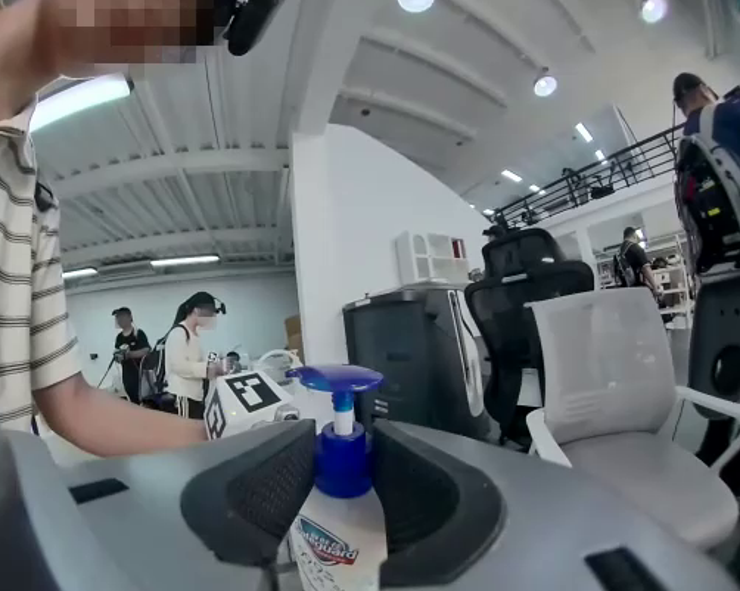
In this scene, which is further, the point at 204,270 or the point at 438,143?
the point at 438,143

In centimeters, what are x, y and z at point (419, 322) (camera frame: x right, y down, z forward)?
(23.5, 12.4, 105.1)

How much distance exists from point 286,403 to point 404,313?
898 mm

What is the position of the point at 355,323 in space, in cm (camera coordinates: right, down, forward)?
(-8.3, 16.8, 133.1)

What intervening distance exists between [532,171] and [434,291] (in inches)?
268.01

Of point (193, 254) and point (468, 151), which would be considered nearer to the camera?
point (193, 254)

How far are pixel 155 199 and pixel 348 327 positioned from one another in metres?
2.74

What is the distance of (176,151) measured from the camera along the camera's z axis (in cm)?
138.2

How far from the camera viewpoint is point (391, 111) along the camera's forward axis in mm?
4529

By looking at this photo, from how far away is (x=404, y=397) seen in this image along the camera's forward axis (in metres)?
1.04

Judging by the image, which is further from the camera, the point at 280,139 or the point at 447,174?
the point at 447,174

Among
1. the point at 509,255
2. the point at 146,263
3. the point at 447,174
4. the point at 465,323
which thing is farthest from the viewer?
the point at 447,174

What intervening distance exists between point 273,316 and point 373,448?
4347 millimetres

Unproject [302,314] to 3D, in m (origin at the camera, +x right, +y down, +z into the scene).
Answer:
(-0.398, 0.113, 1.282)

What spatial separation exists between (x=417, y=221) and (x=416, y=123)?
4068 millimetres

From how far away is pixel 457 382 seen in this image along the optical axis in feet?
3.63

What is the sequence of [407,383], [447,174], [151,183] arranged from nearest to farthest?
[407,383]
[151,183]
[447,174]

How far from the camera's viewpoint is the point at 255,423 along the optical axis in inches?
7.32

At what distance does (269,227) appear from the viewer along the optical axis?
3.26 m

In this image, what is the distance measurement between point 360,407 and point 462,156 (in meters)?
7.04

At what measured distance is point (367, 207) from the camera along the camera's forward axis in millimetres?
2585

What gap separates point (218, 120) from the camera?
1.28 meters

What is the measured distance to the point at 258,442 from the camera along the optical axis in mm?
66
